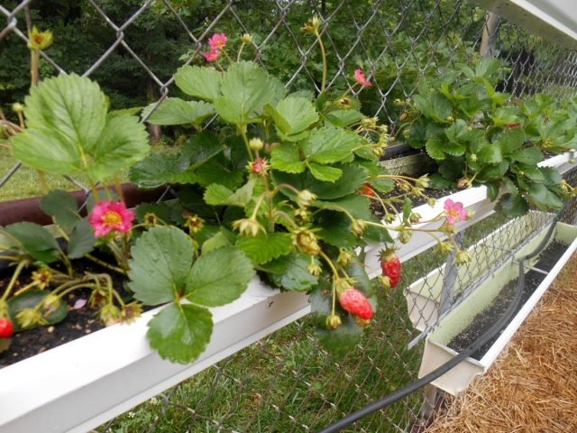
[request] From end to end, how long is the pink strawberry flower at (111, 217), in cm? A rough figure will do.
[reply] 3
[request] Compute the real length of the red ripe strawberry at (390, 266). Use cm. A rough figure will do.
[reply] 3
